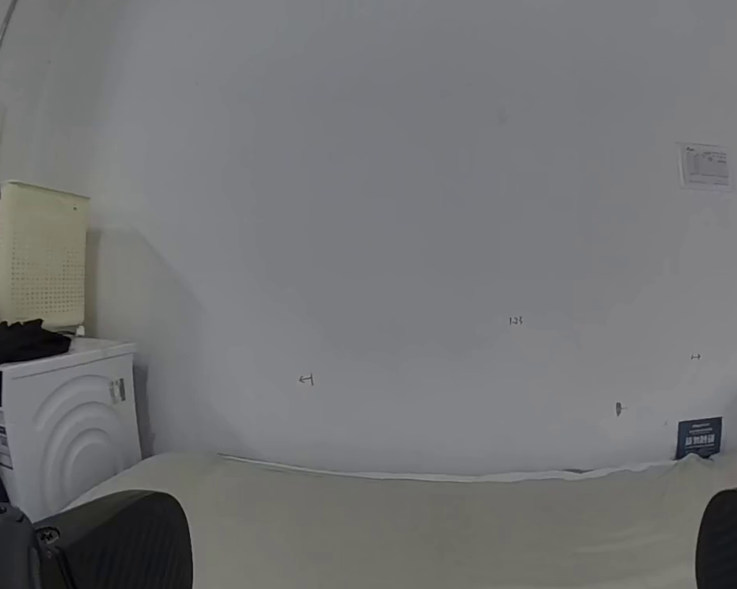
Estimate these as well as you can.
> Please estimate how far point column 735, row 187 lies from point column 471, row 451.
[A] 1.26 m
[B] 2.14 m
[A] 1.26 m
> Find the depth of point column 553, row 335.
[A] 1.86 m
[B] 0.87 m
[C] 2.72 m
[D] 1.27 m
[D] 1.27 m
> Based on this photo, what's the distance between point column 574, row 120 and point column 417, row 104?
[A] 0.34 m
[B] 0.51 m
[B] 0.51 m
